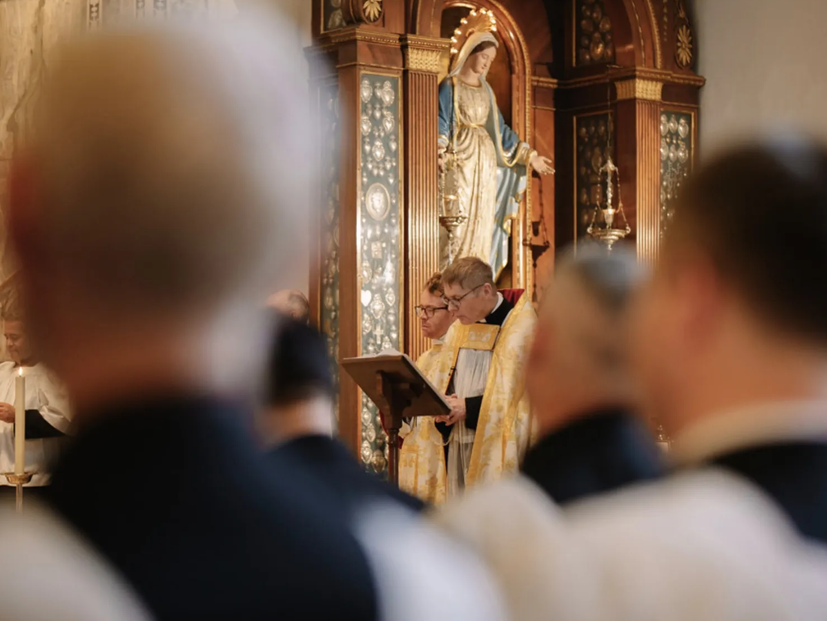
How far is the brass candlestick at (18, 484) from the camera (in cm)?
518.8
